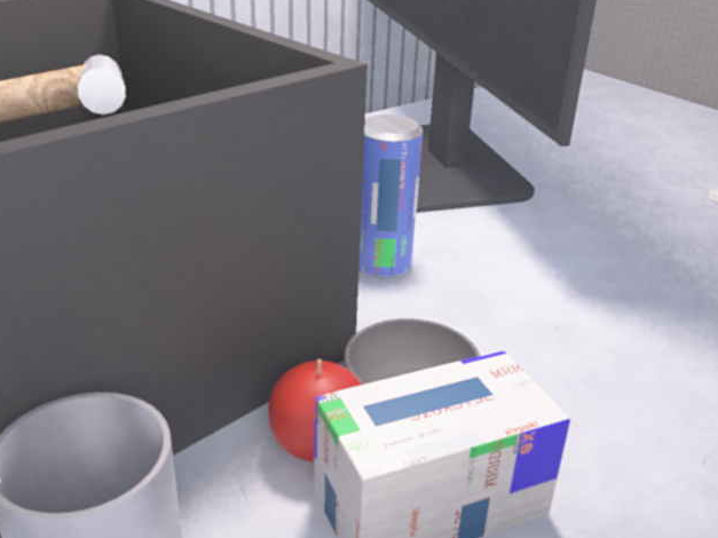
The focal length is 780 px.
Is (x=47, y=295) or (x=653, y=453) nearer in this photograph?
(x=47, y=295)

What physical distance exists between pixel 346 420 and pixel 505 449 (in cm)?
8.5

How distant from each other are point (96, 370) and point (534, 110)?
40.7 centimetres

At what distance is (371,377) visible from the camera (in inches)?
21.81

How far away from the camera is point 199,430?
498 millimetres

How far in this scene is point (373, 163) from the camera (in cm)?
62.6

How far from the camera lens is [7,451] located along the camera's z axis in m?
0.373

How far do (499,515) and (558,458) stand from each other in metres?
0.046

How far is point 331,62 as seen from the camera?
47.8cm

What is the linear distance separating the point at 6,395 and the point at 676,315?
51.2 centimetres

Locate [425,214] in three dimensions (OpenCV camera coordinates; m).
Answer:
(0.068, -0.055, 0.793)

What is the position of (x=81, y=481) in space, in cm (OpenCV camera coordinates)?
(-15.0, 11.5, 42.1)

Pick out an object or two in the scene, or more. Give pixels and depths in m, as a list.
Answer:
- box (438, 455): 0.393 m
- hammer (61, 91): 0.496 m
- can (389, 195): 0.636 m
- monitor (510, 65): 0.675 m

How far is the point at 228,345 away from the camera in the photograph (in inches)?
19.12

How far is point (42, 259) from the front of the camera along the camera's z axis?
14.65 inches

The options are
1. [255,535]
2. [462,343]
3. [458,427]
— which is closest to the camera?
[458,427]

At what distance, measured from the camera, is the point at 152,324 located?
0.436 metres

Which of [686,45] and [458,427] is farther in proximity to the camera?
[686,45]
